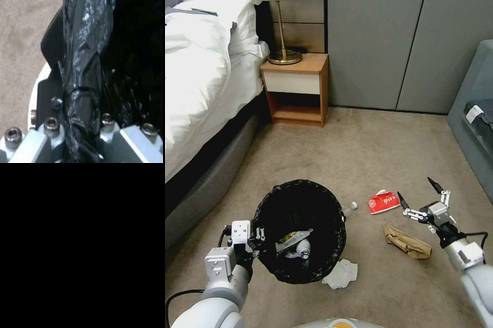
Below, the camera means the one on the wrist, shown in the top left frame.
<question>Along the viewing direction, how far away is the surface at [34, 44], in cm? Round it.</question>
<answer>59 centimetres</answer>
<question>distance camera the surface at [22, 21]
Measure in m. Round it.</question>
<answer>0.63 metres</answer>
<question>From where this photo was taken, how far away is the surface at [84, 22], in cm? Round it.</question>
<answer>10 centimetres</answer>
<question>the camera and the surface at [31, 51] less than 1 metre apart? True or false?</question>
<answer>true</answer>
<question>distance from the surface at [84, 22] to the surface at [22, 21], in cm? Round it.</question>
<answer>58 centimetres</answer>
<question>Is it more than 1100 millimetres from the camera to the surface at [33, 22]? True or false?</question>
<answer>false</answer>
